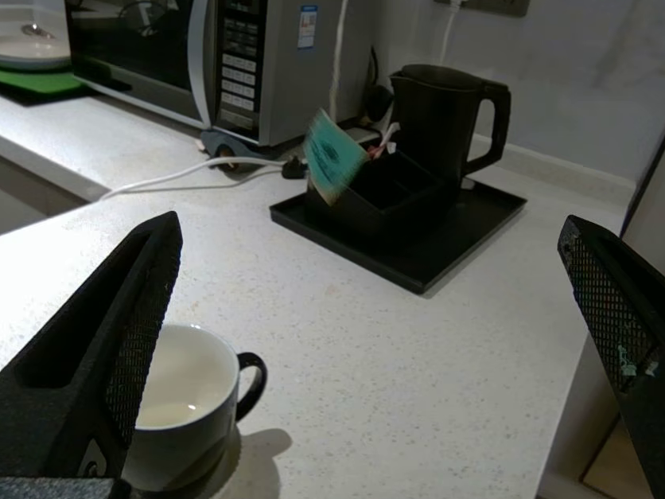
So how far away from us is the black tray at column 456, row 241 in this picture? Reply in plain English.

By my estimate, the black tray at column 456, row 241 is 27.8 inches from the camera.

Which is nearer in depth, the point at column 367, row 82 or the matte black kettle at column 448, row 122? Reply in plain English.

Checking the point at column 367, row 82 against the matte black kettle at column 448, row 122, the one with less depth is the matte black kettle at column 448, row 122.

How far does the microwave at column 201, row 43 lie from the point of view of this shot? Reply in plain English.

The z-distance from the camera to the microwave at column 201, row 43 is 31.4 inches.

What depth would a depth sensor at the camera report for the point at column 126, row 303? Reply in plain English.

The z-distance from the camera to the point at column 126, row 303 is 3.9 inches.

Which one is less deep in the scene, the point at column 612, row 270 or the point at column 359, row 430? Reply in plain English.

The nearer to the camera, of the point at column 612, row 270 and the point at column 359, row 430, is the point at column 612, row 270.

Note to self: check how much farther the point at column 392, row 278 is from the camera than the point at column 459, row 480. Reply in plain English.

Taking the point at column 459, row 480 as the reference, the point at column 392, row 278 is farther away by 8.5 inches.

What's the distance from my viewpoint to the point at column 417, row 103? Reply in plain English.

The camera's distance to the point at column 417, row 103 comes out to 29.0 inches.

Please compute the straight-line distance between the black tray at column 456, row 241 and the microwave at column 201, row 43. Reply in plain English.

Taking depth into account, the black tray at column 456, row 241 and the microwave at column 201, row 43 are 19.1 inches apart.

